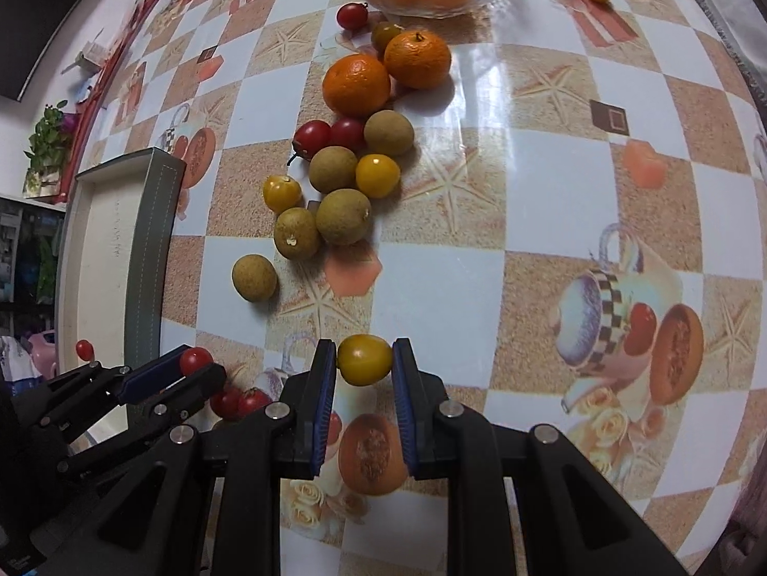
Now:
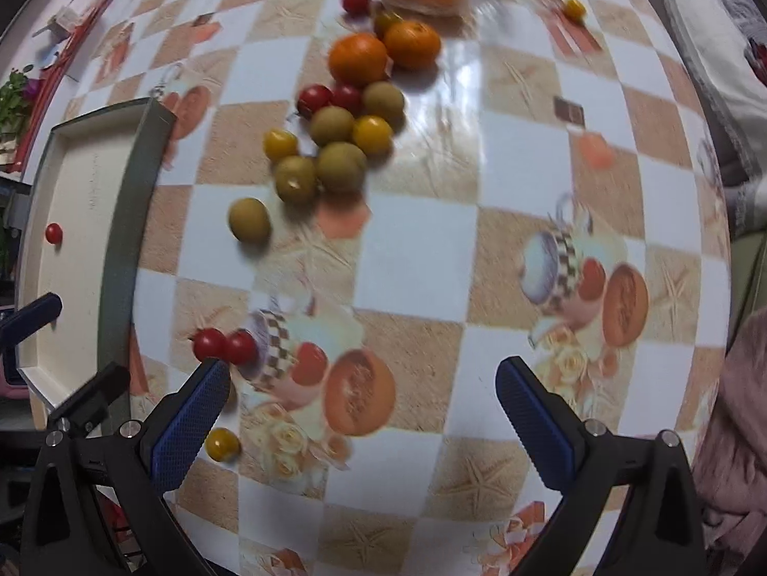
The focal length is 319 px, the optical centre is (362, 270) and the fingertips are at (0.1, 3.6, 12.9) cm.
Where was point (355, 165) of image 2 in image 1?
[357, 214]
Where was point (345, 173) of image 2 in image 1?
[344, 226]
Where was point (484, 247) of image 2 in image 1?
[511, 300]
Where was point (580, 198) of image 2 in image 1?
[628, 229]
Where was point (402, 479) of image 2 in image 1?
[417, 535]
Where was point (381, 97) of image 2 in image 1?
[383, 129]
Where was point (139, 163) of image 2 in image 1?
[149, 216]
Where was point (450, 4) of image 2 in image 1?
[457, 4]
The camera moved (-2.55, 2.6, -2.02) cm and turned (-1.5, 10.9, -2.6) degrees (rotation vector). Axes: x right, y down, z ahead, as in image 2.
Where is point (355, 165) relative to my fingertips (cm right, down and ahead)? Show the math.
Same point in image 1: (357, 214)
Lens distortion: small
With the camera's turn undone = (357, 214) rotated by (1.5, -10.9, 2.6) degrees = (298, 202)
Shift in x = 298 - 355 = -57 px
Pixels from centre = 298 - 362 = -64 px
Depth = (focal length × move right - pixels from centre × move ahead) / shift = (319 × (-2.55) - (-64) × (-2.02)) / (-57) = (-813.45 - 129.28) / (-57) = -942.73 / (-57) = 16.5 cm
Right of the camera ≈ -0.3 cm
Down from the camera ≈ -5.6 cm
From the fingertips = (right, down, depth) - fingertips = (-0.3, -5.6, 16.5) - (0.1, 3.6, 12.9) = (-0.4, -9.2, 3.6) cm
Would the fingertips close on that exact spot? no
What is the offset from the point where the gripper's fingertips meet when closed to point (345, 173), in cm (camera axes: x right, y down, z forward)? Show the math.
Same point in image 1: (344, 226)
Lens distortion: small
With the camera's turn undone = (344, 226) rotated by (1.5, -10.9, 2.6) degrees = (284, 214)
Shift in x = 284 - 345 = -61 px
Pixels from centre = 284 - 362 = -78 px
Depth = (focal length × move right - pixels from centre × move ahead) / shift = (319 × (-2.55) - (-78) × (-2.02)) / (-61) = (-813.45 - 157.56) / (-61) = -971.01 / (-61) = 15.9 cm
Right of the camera ≈ -0.9 cm
Down from the camera ≈ -5.0 cm
From the fingertips = (right, down, depth) - fingertips = (-0.9, -5.0, 15.9) - (0.1, 3.6, 12.9) = (-1.0, -8.6, 3.0) cm
Would the fingertips close on that exact spot? no
